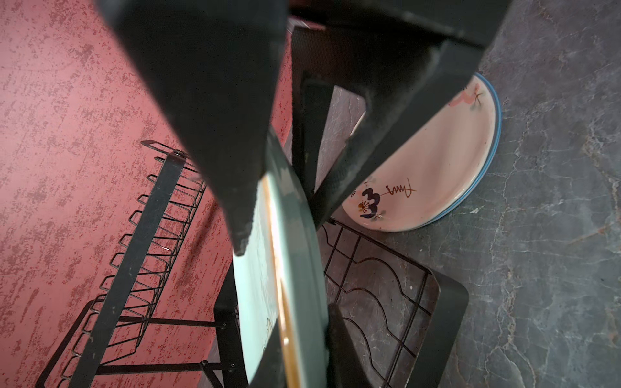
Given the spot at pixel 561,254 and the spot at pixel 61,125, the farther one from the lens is the spot at pixel 61,125.
